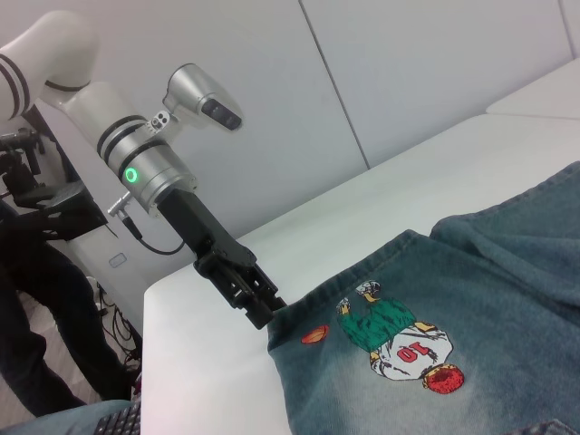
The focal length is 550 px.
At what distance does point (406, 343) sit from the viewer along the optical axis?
420 mm

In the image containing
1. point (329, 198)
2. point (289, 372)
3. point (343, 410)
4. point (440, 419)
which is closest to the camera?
point (440, 419)

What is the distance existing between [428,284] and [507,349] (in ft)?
0.397

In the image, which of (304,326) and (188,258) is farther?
(188,258)

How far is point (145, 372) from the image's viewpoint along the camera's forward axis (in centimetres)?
57.8

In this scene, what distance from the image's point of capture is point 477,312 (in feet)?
1.360

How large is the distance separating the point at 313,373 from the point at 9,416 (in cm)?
178.2

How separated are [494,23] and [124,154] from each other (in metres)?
0.632

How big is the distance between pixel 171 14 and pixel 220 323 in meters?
0.428

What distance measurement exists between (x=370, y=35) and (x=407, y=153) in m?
0.185

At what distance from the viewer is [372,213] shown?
2.282 ft

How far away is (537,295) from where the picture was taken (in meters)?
0.387

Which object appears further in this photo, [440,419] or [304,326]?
[304,326]

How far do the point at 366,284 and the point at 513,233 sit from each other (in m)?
0.138

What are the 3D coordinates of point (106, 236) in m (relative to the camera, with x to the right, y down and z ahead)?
(-0.471, 0.043, 1.377)

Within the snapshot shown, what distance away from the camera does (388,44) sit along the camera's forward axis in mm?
834

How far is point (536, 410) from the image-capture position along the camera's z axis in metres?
0.309

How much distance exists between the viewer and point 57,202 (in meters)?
1.412

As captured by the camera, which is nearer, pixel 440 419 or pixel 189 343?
pixel 440 419

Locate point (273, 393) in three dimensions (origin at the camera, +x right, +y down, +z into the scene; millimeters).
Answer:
(-18, 141, 445)

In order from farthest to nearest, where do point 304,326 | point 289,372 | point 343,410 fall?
point 304,326 > point 289,372 > point 343,410

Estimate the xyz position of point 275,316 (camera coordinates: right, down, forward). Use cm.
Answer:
(-1.8, 8.9, 50.0)

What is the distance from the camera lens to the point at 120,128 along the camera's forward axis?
0.529 meters
